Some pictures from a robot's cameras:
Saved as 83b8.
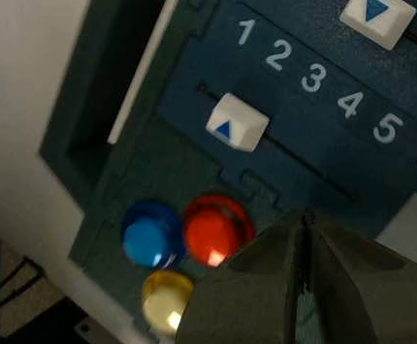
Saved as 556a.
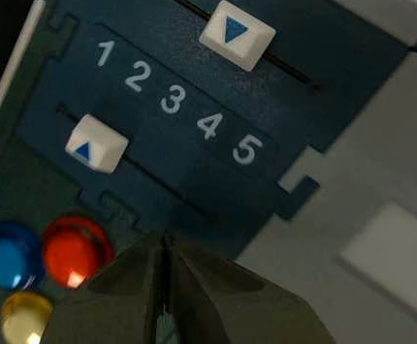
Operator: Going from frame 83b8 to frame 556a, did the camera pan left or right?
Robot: right
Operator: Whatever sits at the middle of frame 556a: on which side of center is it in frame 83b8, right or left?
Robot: right
